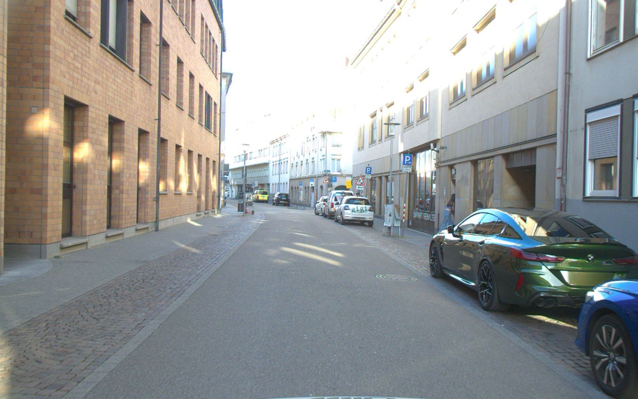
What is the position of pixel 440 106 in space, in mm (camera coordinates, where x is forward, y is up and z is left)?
(23134, 3818, -5243)

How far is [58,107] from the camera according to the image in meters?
11.8

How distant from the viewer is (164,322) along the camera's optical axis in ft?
21.1

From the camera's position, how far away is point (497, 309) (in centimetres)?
739

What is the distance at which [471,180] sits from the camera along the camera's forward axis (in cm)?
1870

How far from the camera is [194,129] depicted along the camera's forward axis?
28.4 meters

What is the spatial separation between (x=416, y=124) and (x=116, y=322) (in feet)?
74.1

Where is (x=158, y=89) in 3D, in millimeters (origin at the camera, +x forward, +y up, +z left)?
(20550, 3997, 6113)

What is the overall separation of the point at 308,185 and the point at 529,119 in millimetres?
53858

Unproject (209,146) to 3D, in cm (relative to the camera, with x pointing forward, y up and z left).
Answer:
(3452, 324, 695)

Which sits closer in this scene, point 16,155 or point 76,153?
point 16,155

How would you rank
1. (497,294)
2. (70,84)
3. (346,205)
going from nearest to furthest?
(497,294) < (70,84) < (346,205)

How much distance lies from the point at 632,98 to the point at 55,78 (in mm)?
11362

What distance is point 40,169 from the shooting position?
11.4 m

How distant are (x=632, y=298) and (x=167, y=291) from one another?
20.7ft

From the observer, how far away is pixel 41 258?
11.2 meters

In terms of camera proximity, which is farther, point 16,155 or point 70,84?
point 70,84

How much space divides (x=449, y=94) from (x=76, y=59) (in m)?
14.3

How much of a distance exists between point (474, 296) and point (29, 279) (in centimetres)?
719

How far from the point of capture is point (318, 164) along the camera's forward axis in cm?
6122

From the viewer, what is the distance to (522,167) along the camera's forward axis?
1571 cm

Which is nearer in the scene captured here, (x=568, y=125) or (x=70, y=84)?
(x=568, y=125)

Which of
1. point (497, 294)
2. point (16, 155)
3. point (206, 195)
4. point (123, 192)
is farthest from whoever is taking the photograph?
point (206, 195)
